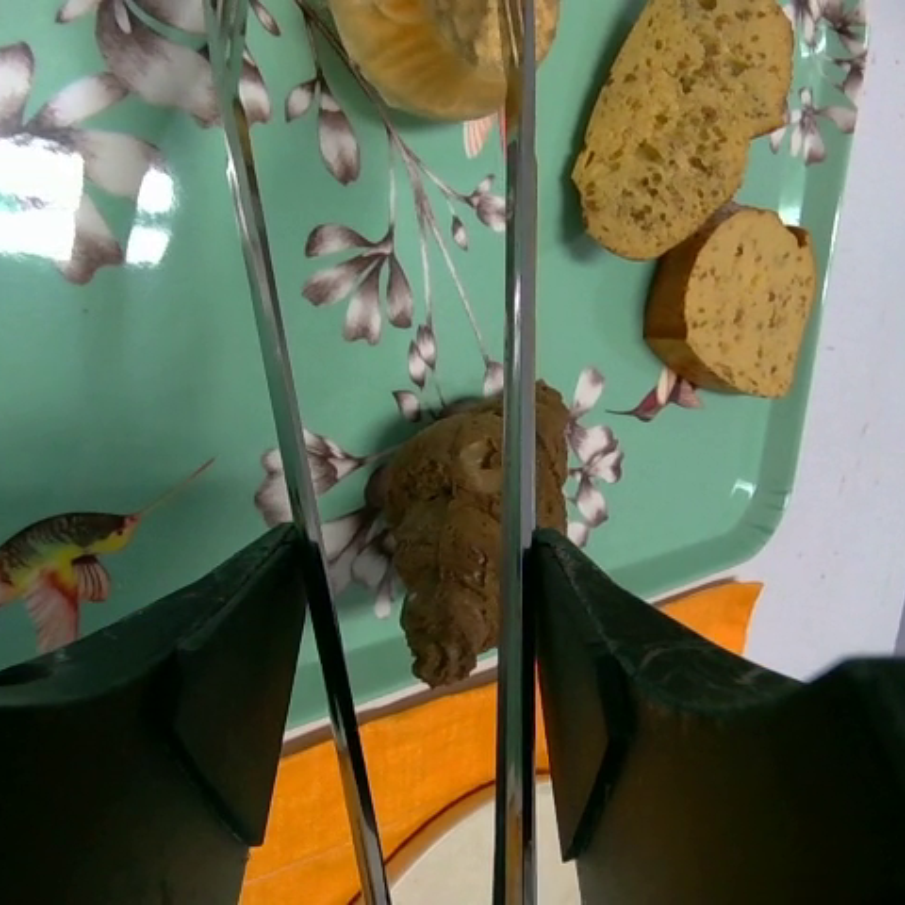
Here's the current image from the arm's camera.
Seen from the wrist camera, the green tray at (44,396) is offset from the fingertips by 0.094 meters to the left.
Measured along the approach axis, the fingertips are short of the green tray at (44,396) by 0.045 meters.
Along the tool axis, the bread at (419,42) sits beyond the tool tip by 0.123 meters.
